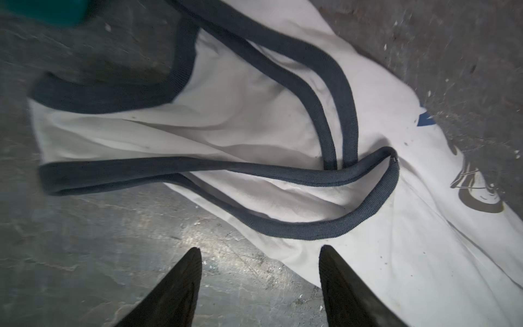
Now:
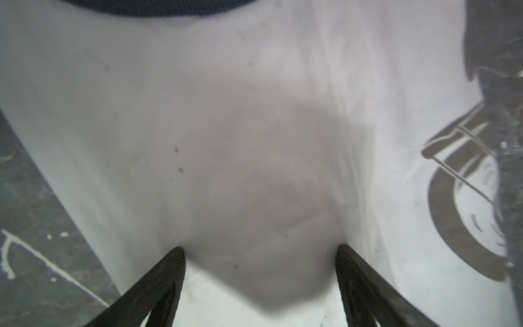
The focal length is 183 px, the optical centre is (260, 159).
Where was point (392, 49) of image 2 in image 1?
[455, 159]
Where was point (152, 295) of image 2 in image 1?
on the gripper
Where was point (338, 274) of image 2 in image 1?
on the gripper
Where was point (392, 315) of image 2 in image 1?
on the gripper
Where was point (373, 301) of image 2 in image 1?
on the gripper
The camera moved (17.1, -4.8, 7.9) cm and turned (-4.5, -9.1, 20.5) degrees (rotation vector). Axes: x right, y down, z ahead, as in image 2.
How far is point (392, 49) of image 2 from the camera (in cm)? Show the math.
In image 1: (455, 159)
Lens distortion: small, but non-square pixels can throw off triangulation
Depth by eye ≈ 8.9 cm
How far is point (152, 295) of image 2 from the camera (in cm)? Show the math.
In image 1: it moves with the camera, so can't triangulate
Depth by eye ≈ 6.9 cm
